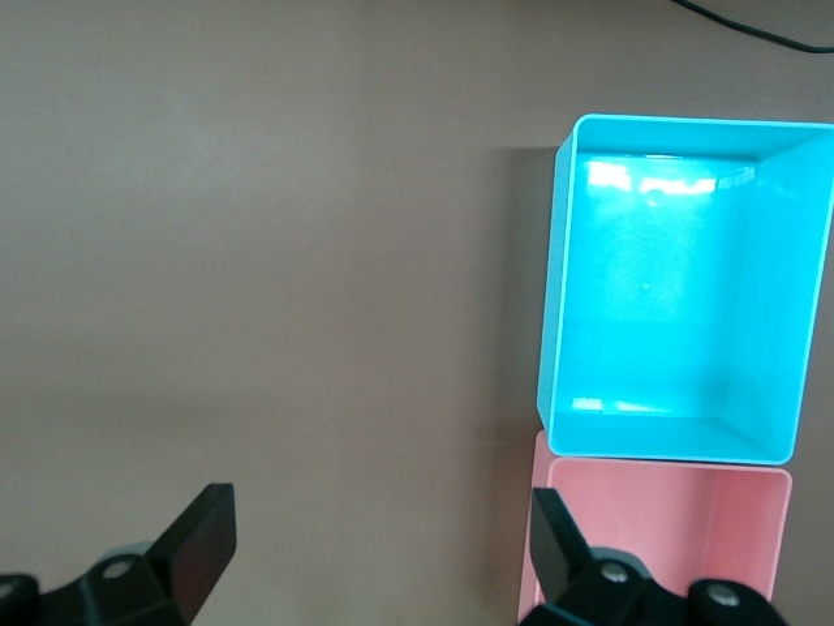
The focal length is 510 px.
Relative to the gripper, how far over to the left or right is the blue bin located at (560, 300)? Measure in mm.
147 to the right
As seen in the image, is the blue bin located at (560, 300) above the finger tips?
yes
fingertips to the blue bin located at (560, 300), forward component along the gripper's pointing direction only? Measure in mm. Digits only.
318
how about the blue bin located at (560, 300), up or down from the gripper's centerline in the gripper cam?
up
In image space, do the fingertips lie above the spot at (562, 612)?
yes
